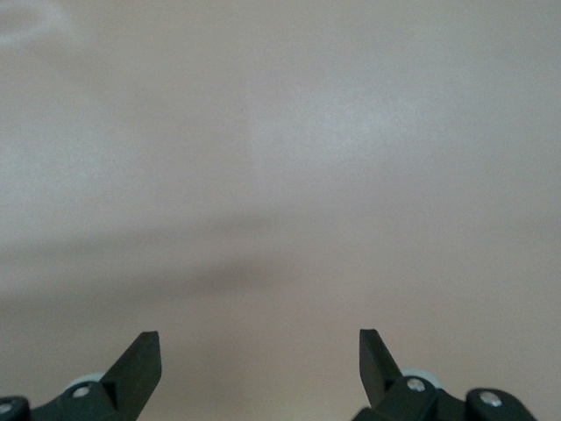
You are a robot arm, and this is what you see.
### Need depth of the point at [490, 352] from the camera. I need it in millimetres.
About 630 mm

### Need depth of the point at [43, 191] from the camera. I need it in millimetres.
About 623 mm

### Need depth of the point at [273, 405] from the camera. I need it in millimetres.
About 666 mm

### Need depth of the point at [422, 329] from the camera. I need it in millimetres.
About 629 mm

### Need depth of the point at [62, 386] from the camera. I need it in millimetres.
About 673 mm

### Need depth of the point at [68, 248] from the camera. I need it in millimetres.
About 636 mm

